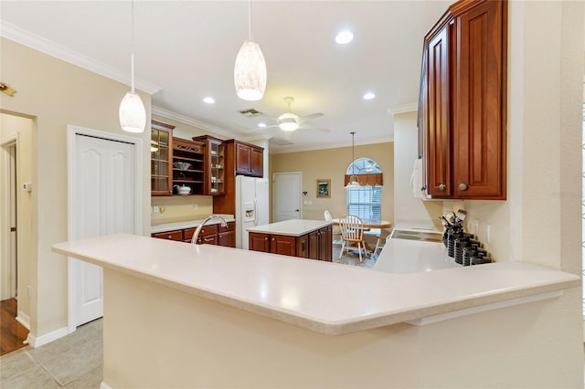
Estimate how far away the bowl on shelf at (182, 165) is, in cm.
407.2
